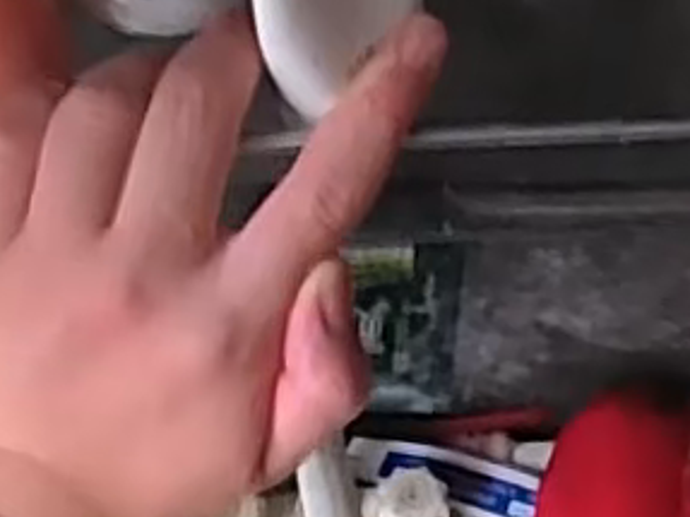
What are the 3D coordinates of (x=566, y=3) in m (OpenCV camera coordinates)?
(0.079, -0.091, 0.517)

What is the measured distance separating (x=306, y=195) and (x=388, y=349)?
0.179 meters

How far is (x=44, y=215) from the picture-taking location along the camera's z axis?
36.6cm

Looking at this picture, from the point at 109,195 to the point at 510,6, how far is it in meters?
0.209

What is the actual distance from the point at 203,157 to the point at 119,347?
0.171 feet

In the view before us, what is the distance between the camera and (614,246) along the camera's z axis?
678 mm

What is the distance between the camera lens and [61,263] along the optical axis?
0.368 m

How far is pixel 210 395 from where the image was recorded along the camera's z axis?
0.368 meters

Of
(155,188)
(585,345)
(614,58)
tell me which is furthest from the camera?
(585,345)

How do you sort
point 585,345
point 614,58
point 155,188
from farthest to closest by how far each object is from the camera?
point 585,345 → point 614,58 → point 155,188

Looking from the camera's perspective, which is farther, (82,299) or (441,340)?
(441,340)

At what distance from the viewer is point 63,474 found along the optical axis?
384 mm

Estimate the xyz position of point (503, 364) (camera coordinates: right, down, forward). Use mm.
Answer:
(86, 57, 785)

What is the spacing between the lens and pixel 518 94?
544mm

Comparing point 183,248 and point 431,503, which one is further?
point 431,503

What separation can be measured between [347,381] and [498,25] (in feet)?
0.664

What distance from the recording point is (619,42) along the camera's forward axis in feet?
1.731

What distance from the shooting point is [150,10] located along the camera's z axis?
0.424m

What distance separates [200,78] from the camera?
1.182 ft

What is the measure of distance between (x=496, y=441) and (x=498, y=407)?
0.019 m

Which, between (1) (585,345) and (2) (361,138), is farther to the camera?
(1) (585,345)

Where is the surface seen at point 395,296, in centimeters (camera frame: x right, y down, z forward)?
(1.8, 1.4, 51.7)

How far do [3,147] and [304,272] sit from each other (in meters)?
0.080
